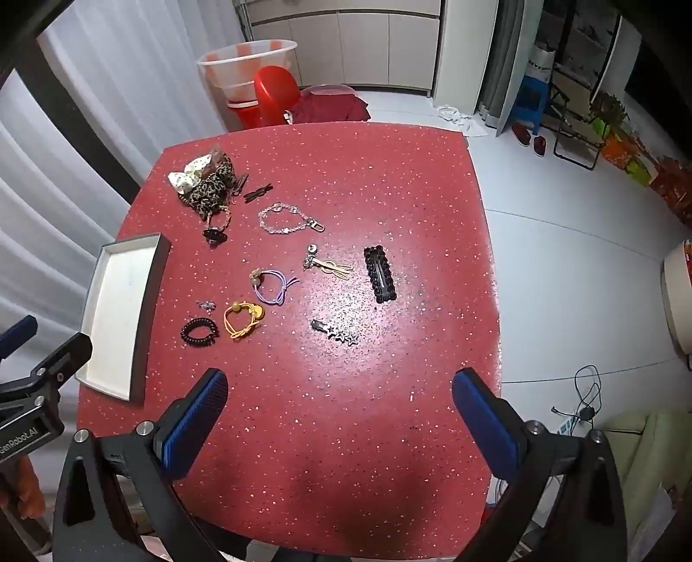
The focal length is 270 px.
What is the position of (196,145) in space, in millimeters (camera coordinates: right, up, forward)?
(-355, 371, 514)

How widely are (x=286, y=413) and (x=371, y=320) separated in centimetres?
15.9

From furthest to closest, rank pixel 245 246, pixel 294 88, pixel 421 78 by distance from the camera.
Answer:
pixel 421 78, pixel 294 88, pixel 245 246

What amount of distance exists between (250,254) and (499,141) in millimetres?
1629

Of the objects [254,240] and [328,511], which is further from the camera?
[254,240]

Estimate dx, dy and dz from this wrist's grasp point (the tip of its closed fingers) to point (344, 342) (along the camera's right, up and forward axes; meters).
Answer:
(0.006, -0.023, 0.194)

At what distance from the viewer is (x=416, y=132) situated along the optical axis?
451 millimetres

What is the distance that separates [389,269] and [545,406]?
0.95 metres

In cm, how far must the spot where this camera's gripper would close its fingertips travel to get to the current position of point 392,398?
19.8

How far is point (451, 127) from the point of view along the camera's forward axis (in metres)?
1.24

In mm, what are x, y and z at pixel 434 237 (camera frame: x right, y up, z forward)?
(139, 82, 363)

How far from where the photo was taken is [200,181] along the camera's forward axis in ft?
1.37

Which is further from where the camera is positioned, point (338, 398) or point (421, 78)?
point (421, 78)

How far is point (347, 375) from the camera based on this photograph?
30.9cm

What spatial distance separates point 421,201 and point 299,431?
1.226 ft

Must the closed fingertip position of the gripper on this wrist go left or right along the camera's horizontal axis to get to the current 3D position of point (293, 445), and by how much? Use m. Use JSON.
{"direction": "left", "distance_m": 0.057}

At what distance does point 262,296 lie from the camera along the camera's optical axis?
35.2cm

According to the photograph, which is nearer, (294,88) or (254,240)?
(254,240)

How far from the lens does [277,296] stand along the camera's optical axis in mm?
352

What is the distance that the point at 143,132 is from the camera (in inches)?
21.90

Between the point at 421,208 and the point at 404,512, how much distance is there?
432 millimetres

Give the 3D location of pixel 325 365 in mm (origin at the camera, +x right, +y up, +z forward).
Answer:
(-17, -87, 315)

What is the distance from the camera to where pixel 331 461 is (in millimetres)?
273

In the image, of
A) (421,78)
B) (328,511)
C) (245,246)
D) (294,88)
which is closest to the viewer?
(328,511)

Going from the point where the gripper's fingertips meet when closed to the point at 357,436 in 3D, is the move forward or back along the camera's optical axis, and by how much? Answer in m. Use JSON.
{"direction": "forward", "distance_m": 0.152}

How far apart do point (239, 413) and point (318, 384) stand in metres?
0.11

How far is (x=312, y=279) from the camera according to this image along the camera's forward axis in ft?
1.17
